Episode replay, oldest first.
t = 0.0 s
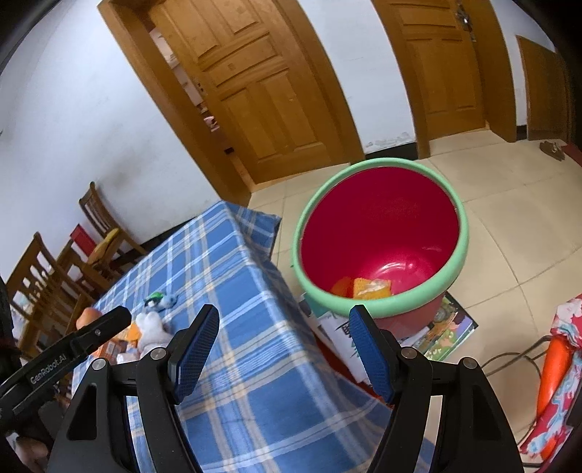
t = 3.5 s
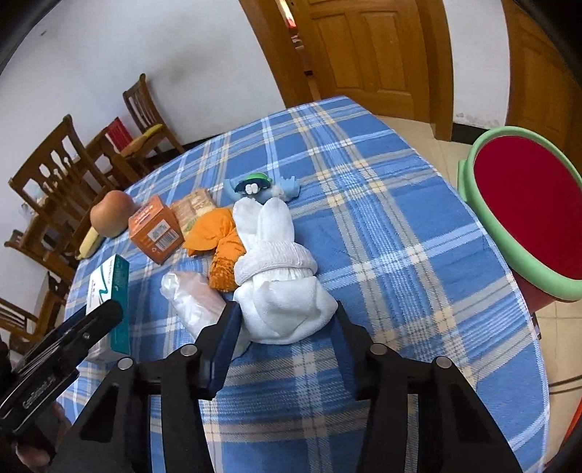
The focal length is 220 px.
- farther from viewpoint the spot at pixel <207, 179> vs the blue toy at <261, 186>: The spot at pixel <207, 179>.
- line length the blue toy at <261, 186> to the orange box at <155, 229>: 0.106m.
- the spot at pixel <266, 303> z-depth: 0.101m.
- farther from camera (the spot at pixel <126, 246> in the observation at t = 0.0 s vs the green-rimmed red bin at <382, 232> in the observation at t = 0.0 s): The spot at pixel <126, 246> in the observation at t = 0.0 s.
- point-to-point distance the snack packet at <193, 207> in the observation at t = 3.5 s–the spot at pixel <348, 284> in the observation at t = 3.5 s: 0.157m.
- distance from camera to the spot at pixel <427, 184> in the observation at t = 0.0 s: 0.274m.
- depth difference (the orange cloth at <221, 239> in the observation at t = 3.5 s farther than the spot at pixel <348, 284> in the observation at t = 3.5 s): 0.021m.
